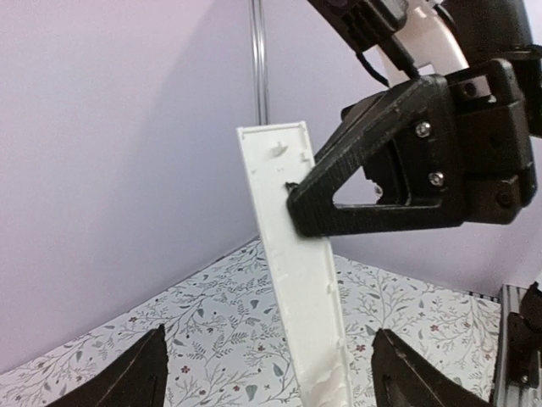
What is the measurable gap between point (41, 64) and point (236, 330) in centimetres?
62.5

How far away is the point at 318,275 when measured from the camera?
4.00 inches

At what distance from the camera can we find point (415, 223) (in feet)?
0.342

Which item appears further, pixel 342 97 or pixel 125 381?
pixel 342 97

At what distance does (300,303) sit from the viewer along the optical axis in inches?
3.77

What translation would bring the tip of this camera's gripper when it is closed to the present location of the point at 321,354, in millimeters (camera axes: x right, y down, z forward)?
(20, 9, 7)

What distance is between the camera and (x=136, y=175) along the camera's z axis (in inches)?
22.73

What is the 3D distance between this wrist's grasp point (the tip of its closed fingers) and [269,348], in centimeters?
44.4

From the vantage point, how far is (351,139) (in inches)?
3.89

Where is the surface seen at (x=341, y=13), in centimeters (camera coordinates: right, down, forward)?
(3.5, -8.9, 11.6)

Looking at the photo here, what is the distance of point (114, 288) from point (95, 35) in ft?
1.763

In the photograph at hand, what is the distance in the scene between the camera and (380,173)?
130mm

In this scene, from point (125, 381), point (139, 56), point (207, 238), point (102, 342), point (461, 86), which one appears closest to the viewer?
point (125, 381)

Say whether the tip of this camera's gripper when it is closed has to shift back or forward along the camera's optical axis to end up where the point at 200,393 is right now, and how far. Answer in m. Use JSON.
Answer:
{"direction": "forward", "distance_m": 0.292}

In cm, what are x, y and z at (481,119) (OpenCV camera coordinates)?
(8.5, -3.2, 9.1)

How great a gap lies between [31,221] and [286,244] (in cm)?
54.3

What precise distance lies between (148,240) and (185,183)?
0.163 m

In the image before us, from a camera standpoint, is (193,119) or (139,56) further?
(193,119)

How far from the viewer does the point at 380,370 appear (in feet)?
0.273

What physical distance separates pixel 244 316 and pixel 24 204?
0.484m

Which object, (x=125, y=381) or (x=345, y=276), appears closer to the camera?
(x=125, y=381)

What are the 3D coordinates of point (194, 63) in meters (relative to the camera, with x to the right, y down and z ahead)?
(-0.181, -0.331, 0.632)

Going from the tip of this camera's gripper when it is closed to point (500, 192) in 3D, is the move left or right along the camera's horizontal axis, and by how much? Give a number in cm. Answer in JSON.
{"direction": "right", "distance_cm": 9.3}

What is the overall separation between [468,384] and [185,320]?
0.555 m

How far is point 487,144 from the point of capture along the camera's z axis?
92 mm

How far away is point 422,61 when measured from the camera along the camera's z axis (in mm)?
118

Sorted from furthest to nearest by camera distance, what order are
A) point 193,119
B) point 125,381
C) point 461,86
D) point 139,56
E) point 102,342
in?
point 193,119
point 139,56
point 102,342
point 461,86
point 125,381
